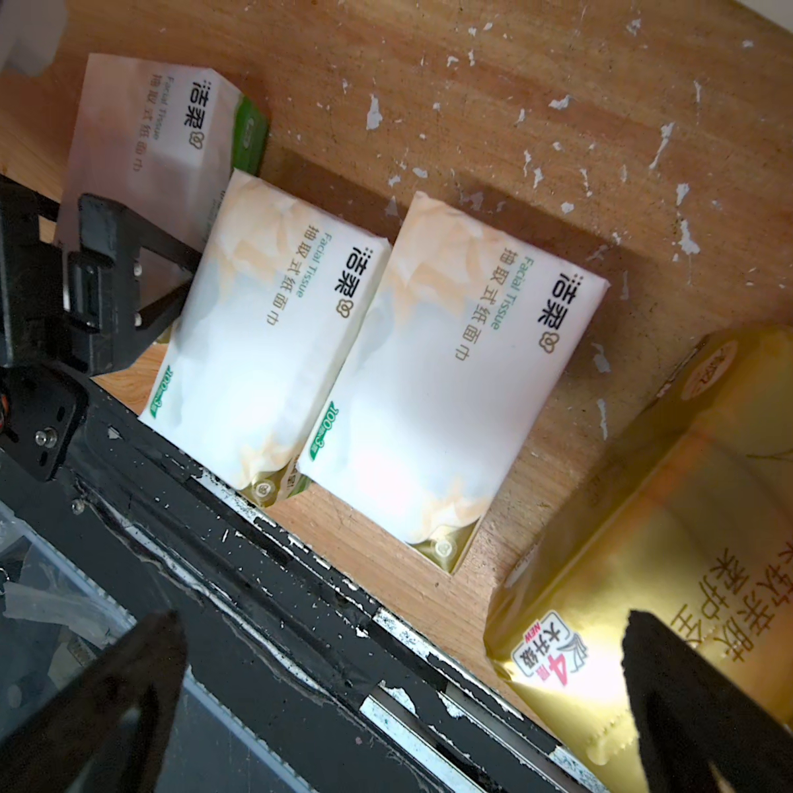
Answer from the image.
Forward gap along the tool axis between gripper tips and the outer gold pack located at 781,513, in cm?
4.6
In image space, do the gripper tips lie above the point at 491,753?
yes
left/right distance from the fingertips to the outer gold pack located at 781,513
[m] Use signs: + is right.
0.116
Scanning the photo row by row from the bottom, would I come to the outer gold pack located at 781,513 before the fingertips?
no
